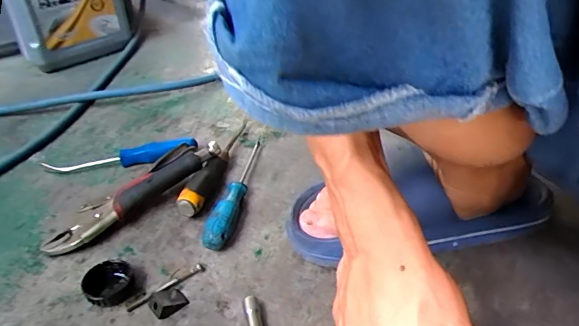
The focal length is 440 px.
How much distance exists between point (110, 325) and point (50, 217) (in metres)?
0.183

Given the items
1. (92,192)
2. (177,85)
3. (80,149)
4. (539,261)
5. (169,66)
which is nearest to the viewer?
(539,261)

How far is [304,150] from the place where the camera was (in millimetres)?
608

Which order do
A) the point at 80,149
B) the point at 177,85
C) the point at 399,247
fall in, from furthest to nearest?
1. the point at 177,85
2. the point at 80,149
3. the point at 399,247

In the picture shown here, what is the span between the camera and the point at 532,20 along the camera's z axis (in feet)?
0.414

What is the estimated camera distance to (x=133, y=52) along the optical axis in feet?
2.984

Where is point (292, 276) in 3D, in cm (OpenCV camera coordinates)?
(0.3, 11.1, 42.9)

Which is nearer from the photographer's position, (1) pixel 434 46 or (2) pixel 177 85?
(1) pixel 434 46

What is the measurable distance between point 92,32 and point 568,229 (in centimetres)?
87.0

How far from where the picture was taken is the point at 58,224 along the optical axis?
1.610 feet

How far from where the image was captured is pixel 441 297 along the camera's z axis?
256mm

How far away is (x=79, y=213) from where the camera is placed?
495 millimetres

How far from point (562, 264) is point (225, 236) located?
13.11 inches

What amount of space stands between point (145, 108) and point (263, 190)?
30.3 centimetres

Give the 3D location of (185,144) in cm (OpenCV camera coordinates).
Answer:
(-13.8, -2.5, 58.0)

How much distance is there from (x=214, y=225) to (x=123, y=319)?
11.8cm

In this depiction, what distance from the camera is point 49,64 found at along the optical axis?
2.660 feet

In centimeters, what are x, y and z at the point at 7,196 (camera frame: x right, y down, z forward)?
(-34.7, 4.2, 54.1)

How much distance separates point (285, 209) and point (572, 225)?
309 millimetres

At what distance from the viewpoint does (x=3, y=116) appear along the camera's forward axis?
2.257 ft

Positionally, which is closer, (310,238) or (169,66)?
(310,238)

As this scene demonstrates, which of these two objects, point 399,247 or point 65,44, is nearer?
point 399,247

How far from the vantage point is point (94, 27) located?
881 mm
